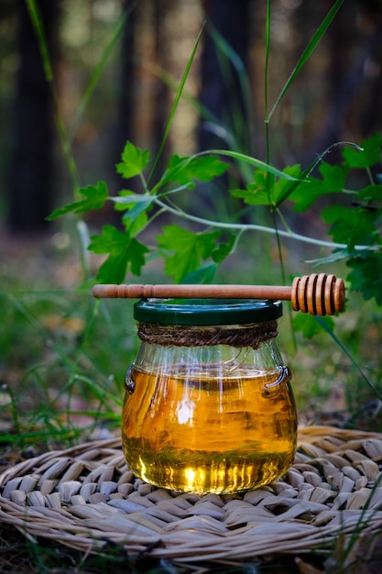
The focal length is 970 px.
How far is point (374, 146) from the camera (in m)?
0.681
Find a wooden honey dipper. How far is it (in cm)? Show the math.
Position in the image: (300, 292)
Opposite edges: (92, 290), (343, 293)
Size in pixels = √((343 - 92)² + (293 - 290)²) = 251 px
Real size ≈ 14.7 cm
Distance from the camera = focal length · real size / size in pixels = 970 · 14.7 / 251 = 56.8 cm
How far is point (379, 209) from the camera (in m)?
0.679
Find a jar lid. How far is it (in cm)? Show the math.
Position in the image: (207, 310)
Opposite edges: (134, 312), (280, 310)
Size in pixels = √((280 - 134)² + (312 - 310)²) = 146 px
Real size ≈ 8.9 cm
Distance from the camera = focal length · real size / size in pixels = 970 · 8.9 / 146 = 59.1 cm
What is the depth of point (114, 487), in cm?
62.9
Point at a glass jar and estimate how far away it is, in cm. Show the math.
Position in the image: (208, 396)
Opposite edges: (204, 301), (212, 491)
Size in pixels = √((212 - 204)² + (491 - 301)²) = 190 px
Real size ≈ 11.7 cm
Distance from the camera = focal length · real size / size in pixels = 970 · 11.7 / 190 = 59.7 cm
